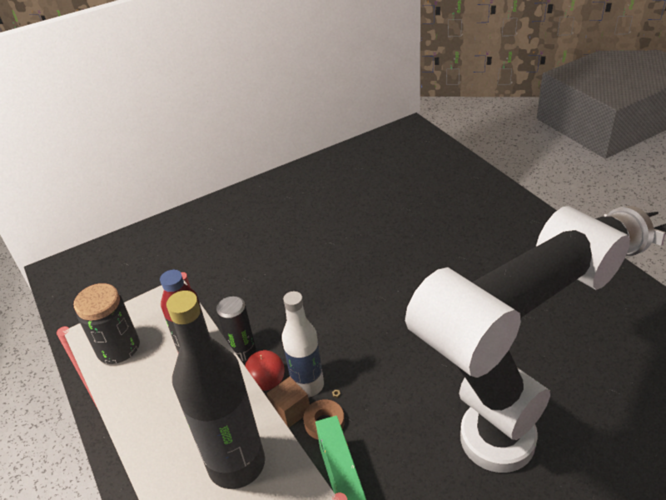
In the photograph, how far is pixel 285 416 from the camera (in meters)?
1.148

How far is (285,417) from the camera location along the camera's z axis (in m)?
1.150

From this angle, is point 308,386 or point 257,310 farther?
point 257,310

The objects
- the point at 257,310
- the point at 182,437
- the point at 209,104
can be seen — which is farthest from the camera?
the point at 209,104

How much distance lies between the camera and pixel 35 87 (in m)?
1.351

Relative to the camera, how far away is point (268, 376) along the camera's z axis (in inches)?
47.09

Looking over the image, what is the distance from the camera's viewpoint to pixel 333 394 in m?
1.210

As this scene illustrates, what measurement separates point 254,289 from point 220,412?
71.9cm

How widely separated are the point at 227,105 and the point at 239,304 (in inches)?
23.27

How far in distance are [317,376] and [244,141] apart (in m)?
0.725

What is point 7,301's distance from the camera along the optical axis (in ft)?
8.492

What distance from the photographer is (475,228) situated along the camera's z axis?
152.7 centimetres

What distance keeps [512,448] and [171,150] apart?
1.018 metres

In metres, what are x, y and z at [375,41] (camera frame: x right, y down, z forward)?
(0.108, -0.538, 1.714)

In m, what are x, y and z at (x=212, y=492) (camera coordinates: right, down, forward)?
(-0.151, 0.303, 0.833)

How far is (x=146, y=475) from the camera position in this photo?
2.814ft

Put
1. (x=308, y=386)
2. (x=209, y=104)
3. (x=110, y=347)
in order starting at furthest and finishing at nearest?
1. (x=209, y=104)
2. (x=308, y=386)
3. (x=110, y=347)

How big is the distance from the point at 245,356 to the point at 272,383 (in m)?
0.104

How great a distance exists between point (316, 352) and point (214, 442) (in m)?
0.414

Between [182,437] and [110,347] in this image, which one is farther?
[110,347]

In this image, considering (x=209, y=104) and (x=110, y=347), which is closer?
(x=110, y=347)

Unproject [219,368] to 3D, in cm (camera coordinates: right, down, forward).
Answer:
(-12.1, 12.6, 70.8)

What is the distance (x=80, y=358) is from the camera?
1.014 metres
